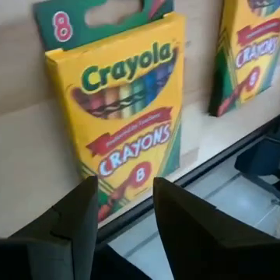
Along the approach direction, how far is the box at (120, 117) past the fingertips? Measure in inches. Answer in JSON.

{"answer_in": 0.9}

